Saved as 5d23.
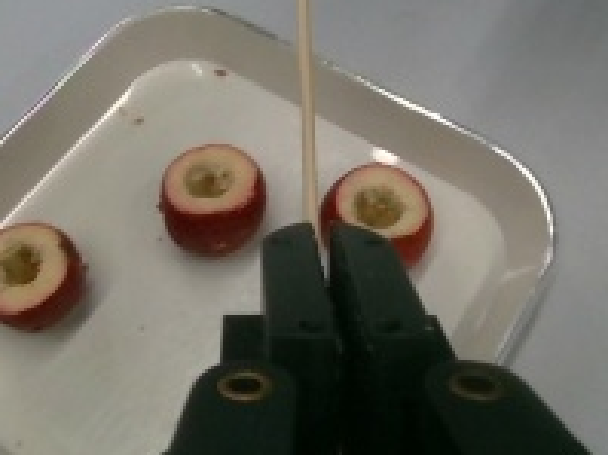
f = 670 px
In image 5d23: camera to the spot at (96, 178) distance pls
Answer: 0.204 m
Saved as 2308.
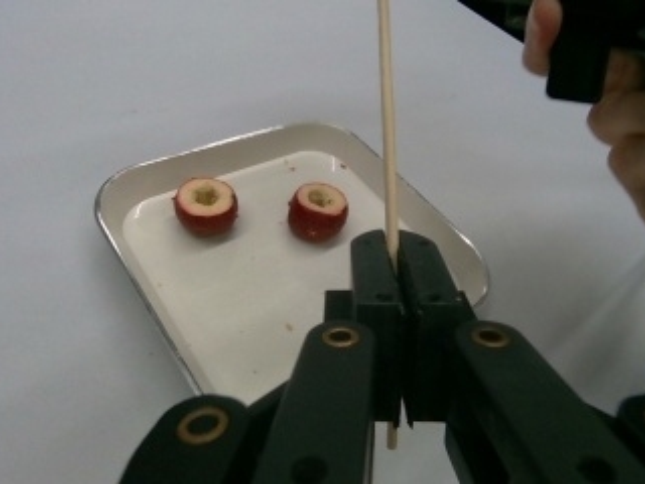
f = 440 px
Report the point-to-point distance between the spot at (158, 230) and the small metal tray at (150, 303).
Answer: 0.054 m
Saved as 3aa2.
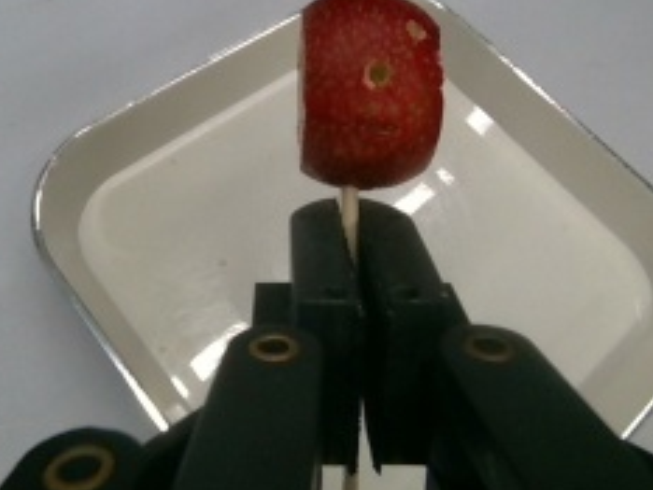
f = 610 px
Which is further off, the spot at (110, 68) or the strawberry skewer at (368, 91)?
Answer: the spot at (110, 68)
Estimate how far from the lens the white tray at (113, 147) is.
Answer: 0.170 m
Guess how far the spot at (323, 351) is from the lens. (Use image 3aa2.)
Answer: 0.072 m
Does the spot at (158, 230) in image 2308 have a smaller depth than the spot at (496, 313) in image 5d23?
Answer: no
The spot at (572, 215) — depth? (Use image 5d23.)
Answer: 0.204 m
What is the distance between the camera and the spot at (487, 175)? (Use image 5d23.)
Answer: 0.197 m
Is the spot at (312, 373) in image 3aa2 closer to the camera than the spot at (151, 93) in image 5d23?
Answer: yes
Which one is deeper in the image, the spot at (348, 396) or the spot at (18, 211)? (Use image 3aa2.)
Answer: the spot at (18, 211)
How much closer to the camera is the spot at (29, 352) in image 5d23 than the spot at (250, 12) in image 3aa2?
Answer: 0.036 m
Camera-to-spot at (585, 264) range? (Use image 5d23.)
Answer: 0.197 m
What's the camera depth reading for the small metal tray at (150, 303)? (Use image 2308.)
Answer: 0.172 m
